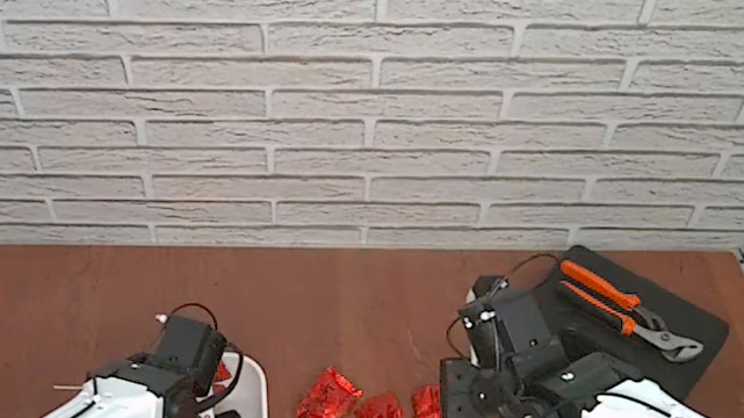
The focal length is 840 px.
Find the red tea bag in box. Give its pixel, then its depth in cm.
(329, 398), 103.6 cm
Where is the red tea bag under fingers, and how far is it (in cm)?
(383, 415), 102.1 cm
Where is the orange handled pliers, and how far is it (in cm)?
(644, 323), 106.2 cm
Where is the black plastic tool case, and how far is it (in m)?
(685, 319), 1.080 m
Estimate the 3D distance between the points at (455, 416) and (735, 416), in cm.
45.5
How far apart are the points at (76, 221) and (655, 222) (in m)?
0.852
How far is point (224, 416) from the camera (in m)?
0.874
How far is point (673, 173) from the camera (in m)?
1.172
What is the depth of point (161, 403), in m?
0.680
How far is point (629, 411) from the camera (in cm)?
60.9
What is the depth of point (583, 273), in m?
1.092
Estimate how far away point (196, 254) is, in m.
1.233
